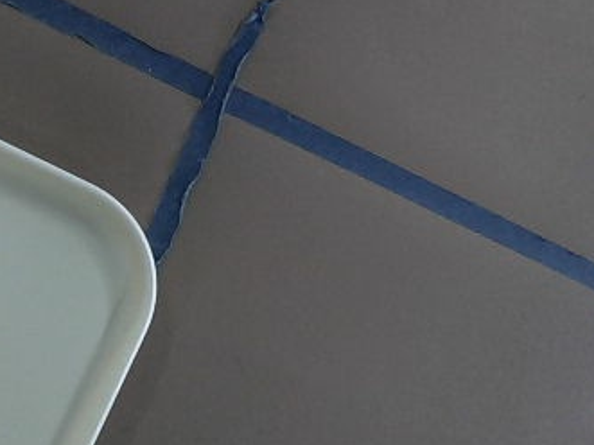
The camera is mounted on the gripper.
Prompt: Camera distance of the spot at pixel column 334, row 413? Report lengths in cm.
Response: 29.1 cm

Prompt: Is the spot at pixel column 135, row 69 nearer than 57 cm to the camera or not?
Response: yes

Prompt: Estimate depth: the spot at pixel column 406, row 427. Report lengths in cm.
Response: 30.0 cm

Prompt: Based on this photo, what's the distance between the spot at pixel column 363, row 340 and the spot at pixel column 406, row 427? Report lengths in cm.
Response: 3.6 cm

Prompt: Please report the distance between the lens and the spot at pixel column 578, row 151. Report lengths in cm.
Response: 33.3 cm

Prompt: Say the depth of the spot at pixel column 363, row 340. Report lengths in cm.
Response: 29.7 cm

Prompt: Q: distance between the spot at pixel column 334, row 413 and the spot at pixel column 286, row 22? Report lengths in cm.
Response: 13.9 cm

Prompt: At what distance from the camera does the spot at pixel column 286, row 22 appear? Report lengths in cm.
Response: 29.8 cm

